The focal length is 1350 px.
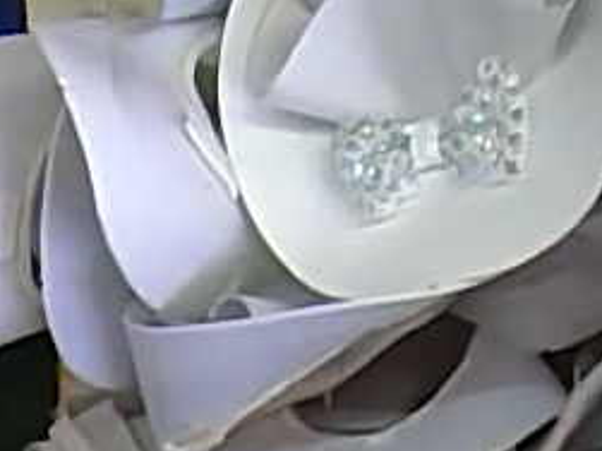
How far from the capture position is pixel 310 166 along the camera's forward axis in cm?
38.2

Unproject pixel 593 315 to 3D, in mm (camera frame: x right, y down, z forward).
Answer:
(93, 29, 440)

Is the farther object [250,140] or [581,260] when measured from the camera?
[581,260]

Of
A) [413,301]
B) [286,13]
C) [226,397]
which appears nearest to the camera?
[413,301]

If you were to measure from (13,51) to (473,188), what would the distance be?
164 mm

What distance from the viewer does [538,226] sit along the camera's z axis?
337 millimetres

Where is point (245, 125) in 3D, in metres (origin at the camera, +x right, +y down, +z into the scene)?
(-0.016, -0.029, 0.390)

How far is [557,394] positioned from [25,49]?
200 millimetres

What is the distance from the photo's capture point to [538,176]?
1.153 feet

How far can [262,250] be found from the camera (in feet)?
1.217

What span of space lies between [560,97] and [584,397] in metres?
0.097

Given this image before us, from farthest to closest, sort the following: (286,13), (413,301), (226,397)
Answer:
(286,13) > (226,397) > (413,301)

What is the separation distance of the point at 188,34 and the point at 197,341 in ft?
0.352

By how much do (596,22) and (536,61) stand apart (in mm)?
19

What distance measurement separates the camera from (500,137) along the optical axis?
1.181ft

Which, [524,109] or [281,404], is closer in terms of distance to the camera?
[524,109]

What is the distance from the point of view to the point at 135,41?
415 millimetres

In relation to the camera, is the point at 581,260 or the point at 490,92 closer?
the point at 490,92

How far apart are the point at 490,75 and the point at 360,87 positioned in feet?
0.119

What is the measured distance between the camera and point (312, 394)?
45.2 cm

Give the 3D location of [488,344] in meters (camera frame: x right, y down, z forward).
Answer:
(0.060, 0.038, 0.445)

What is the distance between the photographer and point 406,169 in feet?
1.212

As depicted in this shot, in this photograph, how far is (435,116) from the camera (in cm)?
37.8
